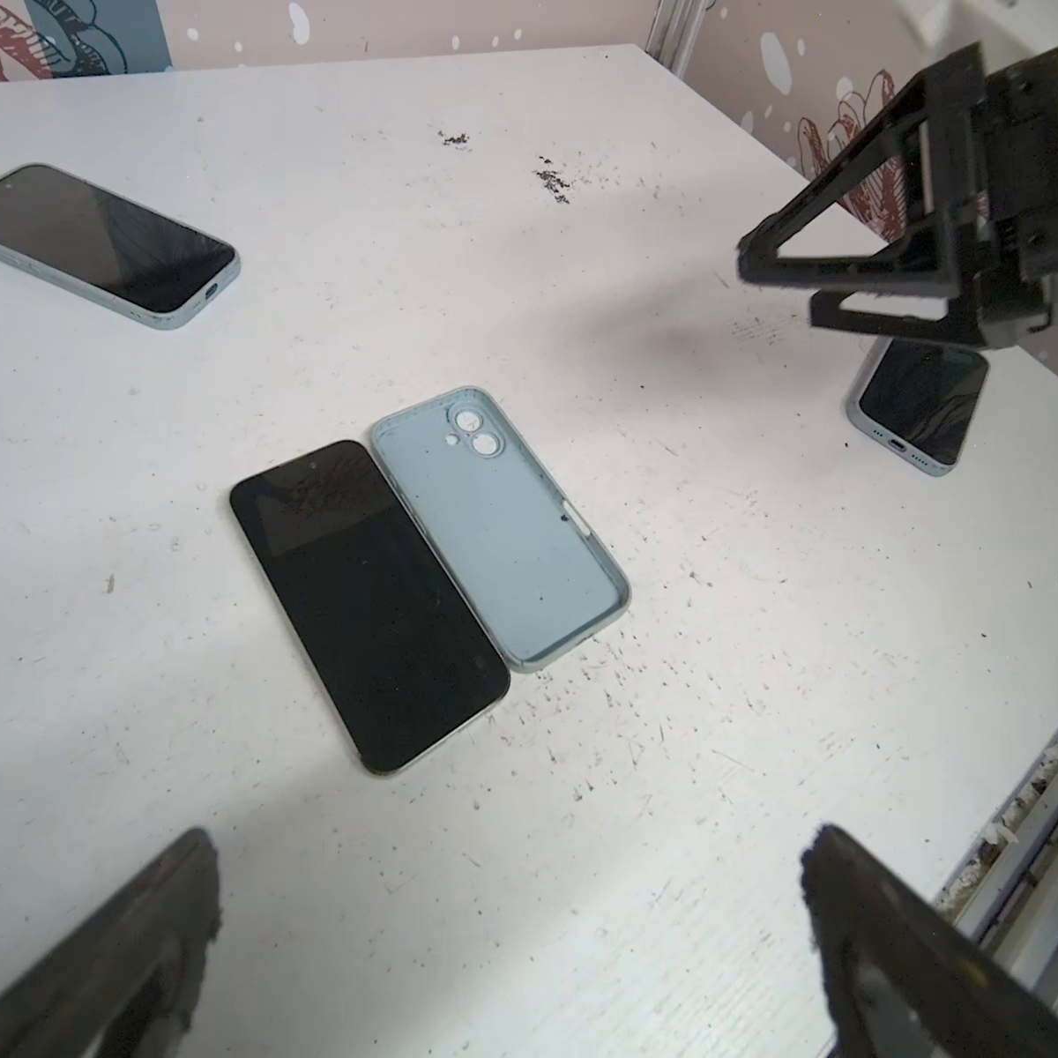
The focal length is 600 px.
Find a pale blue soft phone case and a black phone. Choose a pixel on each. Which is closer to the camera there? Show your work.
Pale blue soft phone case: pixel (532, 567), depth ≈ 29.9 cm
Black phone: pixel (408, 663), depth ≈ 25.7 cm
Comparison: 25.7 < 29.9
Answer: black phone
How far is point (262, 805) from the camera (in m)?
0.222
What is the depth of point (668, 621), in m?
0.299
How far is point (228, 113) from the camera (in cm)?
46.8
